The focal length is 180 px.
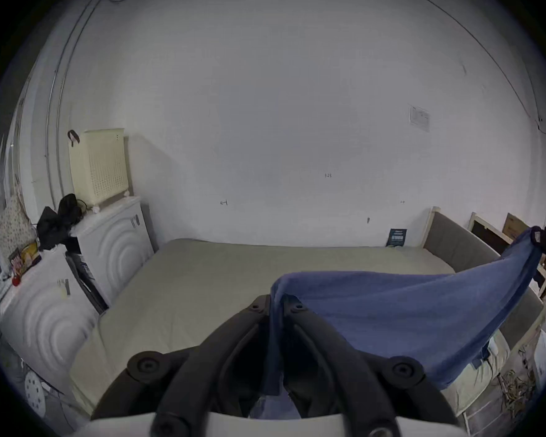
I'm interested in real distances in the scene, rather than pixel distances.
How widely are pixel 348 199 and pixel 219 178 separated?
0.82 m

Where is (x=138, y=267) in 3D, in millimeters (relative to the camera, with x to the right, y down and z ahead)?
(-899, 318, 917)

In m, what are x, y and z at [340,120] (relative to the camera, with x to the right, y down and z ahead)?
(0.390, -0.574, 0.873)

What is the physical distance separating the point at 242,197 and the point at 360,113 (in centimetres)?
89.1

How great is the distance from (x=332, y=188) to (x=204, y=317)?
0.97m

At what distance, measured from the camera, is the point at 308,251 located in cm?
107.9

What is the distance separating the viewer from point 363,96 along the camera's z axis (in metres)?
0.80

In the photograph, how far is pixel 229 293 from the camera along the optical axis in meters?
0.72

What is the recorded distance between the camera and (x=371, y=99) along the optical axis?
2.618 feet

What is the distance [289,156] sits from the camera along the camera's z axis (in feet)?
3.19

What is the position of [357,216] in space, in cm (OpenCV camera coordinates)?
(57.0, -1.3, 109.1)

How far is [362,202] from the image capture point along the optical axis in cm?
105.1

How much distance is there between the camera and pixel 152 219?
115.9 centimetres

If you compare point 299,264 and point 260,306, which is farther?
point 299,264

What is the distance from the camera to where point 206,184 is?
3.443ft

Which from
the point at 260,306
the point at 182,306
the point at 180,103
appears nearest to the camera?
the point at 260,306

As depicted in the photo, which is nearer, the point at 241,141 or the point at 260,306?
the point at 260,306

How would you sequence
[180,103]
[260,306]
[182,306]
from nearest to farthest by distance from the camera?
[260,306] → [182,306] → [180,103]

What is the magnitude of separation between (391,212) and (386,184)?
0.22 metres

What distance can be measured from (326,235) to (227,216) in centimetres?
67.6

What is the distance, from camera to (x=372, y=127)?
2.851 feet

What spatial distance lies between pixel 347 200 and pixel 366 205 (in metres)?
0.15

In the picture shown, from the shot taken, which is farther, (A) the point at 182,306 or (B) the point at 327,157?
(B) the point at 327,157
